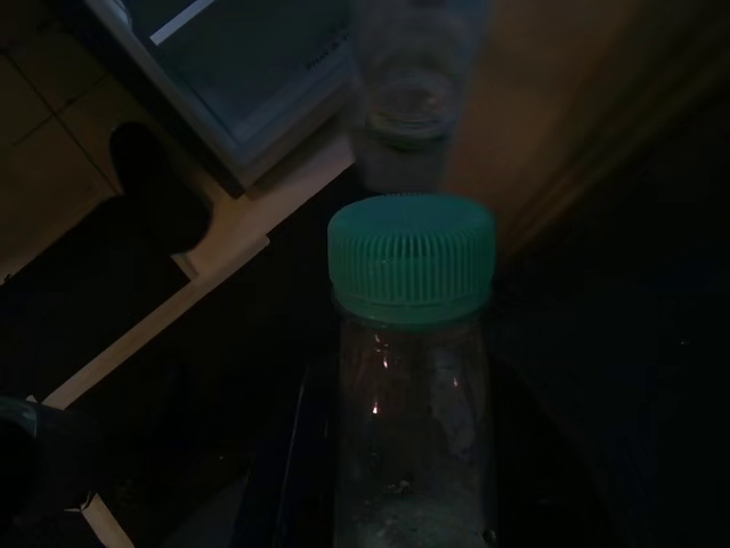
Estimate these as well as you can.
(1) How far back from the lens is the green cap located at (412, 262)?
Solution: Around 6.7 centimetres.
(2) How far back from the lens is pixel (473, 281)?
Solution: Around 7.0 centimetres.
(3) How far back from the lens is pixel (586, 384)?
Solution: Around 61.6 centimetres.
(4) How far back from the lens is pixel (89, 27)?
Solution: Around 35.4 centimetres.
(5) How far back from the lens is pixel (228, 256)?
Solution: Around 66.6 centimetres.
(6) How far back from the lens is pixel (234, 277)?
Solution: Around 66.0 centimetres.
